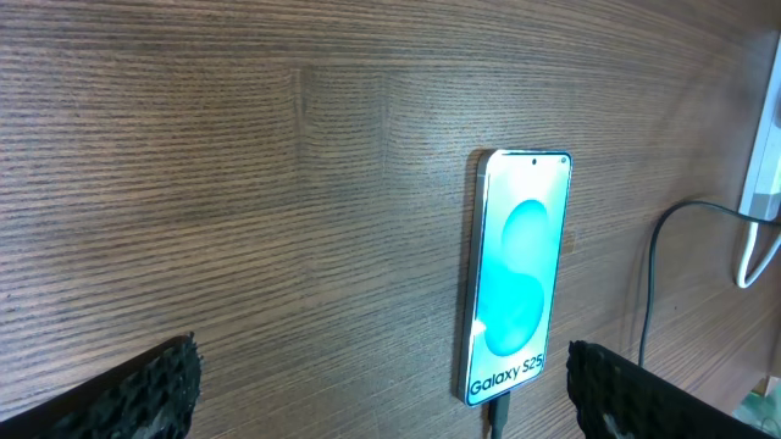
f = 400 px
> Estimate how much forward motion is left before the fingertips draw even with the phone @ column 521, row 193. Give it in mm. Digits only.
122
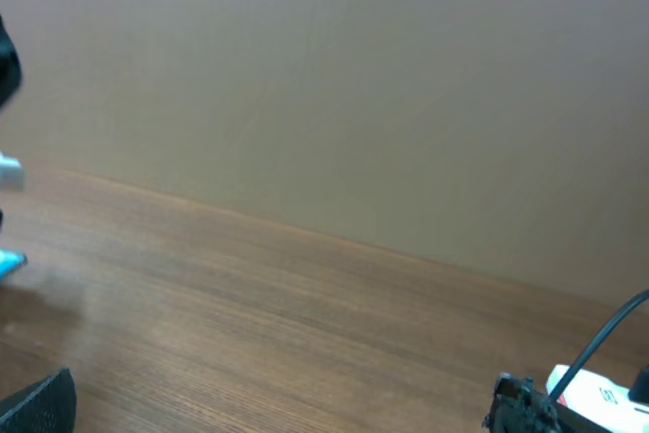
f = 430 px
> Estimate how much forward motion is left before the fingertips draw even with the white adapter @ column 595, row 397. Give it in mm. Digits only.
160
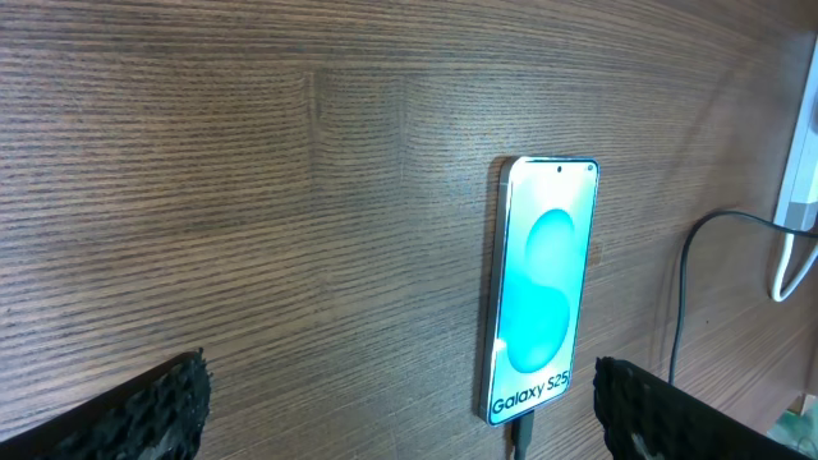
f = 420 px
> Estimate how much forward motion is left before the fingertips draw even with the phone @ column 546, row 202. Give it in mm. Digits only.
122
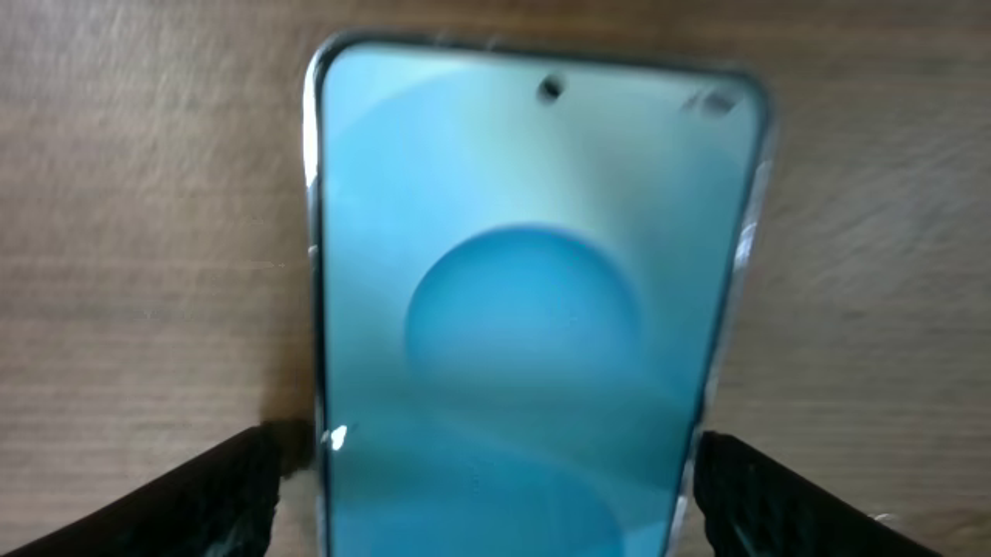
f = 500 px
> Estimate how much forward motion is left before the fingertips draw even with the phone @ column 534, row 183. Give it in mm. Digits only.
11
